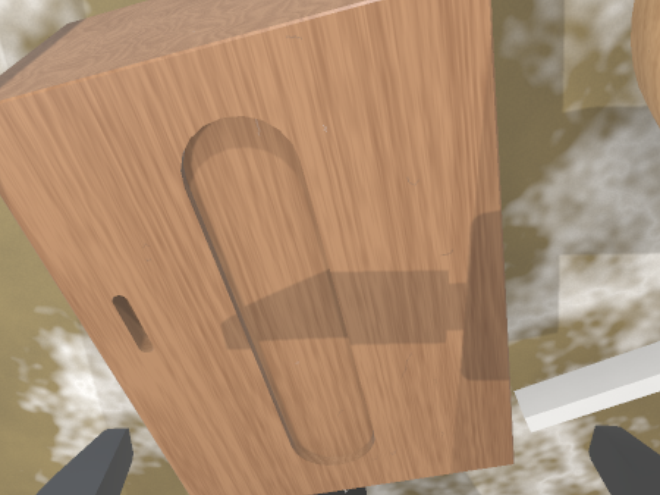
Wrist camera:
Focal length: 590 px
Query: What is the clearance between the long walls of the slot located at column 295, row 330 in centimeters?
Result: 2.6
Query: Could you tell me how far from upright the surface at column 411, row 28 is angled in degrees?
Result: 90
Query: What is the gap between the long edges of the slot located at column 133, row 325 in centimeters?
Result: 0.4
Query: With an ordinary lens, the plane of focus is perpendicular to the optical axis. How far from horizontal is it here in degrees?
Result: 33
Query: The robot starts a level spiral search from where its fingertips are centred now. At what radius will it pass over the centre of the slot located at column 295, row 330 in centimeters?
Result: 1.4
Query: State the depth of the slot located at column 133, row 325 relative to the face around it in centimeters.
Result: 0.6
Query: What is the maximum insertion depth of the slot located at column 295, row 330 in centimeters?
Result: 0.4
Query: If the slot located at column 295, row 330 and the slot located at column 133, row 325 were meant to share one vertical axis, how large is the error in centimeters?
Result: 4.2
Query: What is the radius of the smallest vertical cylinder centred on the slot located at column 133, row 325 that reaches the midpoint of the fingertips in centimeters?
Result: 5.7
